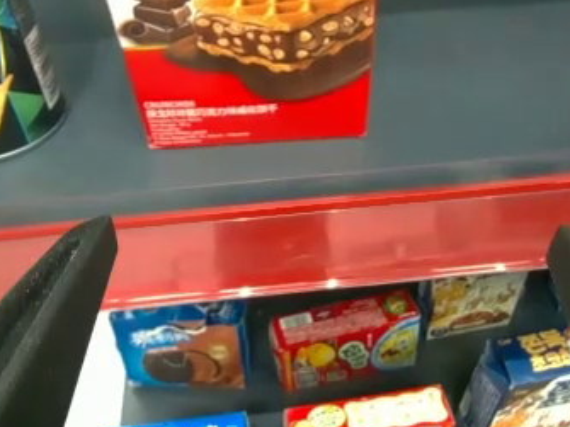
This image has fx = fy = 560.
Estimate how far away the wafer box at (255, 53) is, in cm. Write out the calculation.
Real size ≈ 9.4 cm
Edges: (125, 53), (373, 53)
Apparent size = 373 − 125 = 248 px
Depth = focal length × real size ÷ apparent size = 560 × 9.4 ÷ 248 = 21.2 cm
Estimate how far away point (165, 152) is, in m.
0.244
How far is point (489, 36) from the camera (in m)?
0.294
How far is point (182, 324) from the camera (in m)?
0.550
